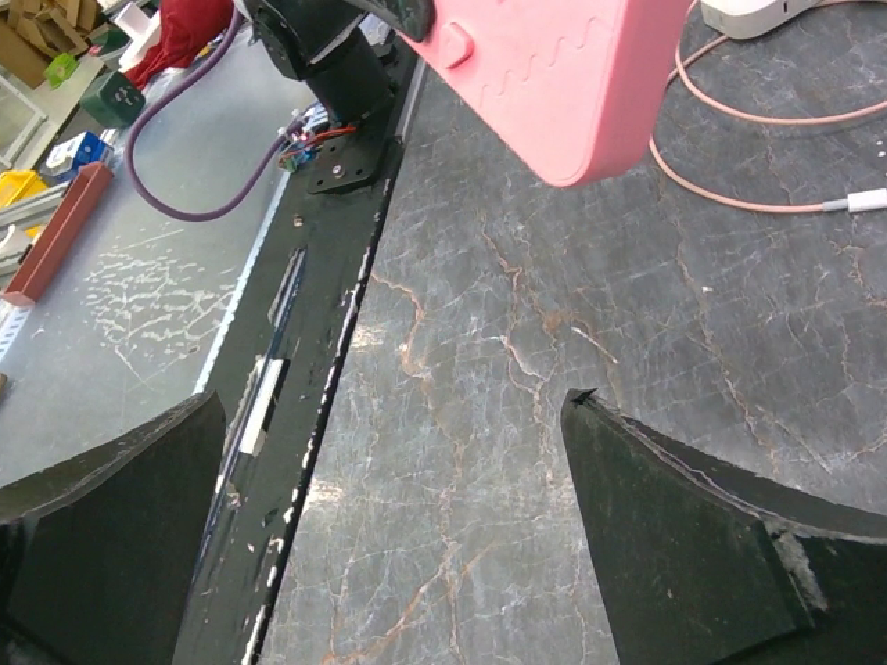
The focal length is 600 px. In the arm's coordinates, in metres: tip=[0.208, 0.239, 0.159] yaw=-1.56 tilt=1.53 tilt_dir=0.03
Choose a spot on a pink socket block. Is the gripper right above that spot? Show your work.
Pink socket block: at (557, 65)
Spot straight below the gripper: (555, 559)
Gap right in the picture: about 0.060 m
Gap up in the picture: about 0.097 m
Picture right, in the arm's axes = (cos(yaw), sin(yaw)) = (cos(-1.56), sin(-1.56)) = (0.011, -1.000)
Picture up, in the arm's axes = (-sin(yaw), cos(yaw)) = (1.000, 0.011)
Move = gap right * picture right + gap up * picture up = 0.060 * (0.011, -1.000) + 0.097 * (1.000, 0.011) = (0.098, -0.059) m
Target = tip + move = (0.208, 0.239) + (0.098, -0.059) = (0.306, 0.180) m
Length of the move = sqrt(0.098^2 + (-0.059)^2) = 0.114 m
Lined up (within 0.02 m)? 0.114 >= 0.02, so no
